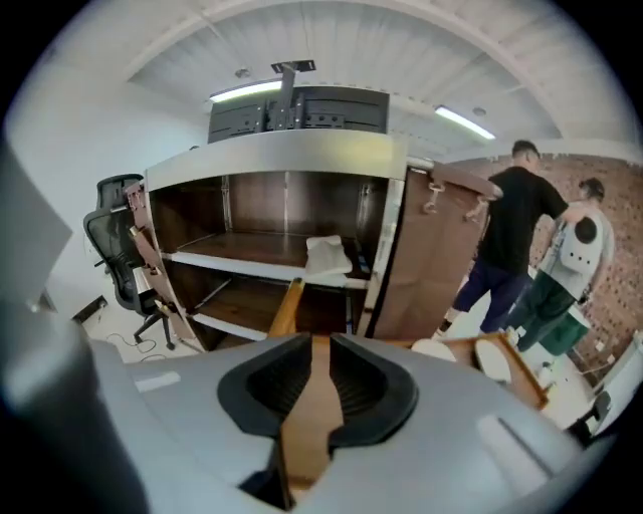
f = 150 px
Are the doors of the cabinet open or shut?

Open

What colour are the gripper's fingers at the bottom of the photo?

The gripper's fingers are black.

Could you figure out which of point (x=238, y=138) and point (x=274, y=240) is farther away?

point (x=274, y=240)

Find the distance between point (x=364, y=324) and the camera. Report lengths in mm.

385

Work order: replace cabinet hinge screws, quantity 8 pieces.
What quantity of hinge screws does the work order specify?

8 pieces

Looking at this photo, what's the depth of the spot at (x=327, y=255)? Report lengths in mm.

376

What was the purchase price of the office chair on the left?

The price of the chair cannot be determined from the photo.

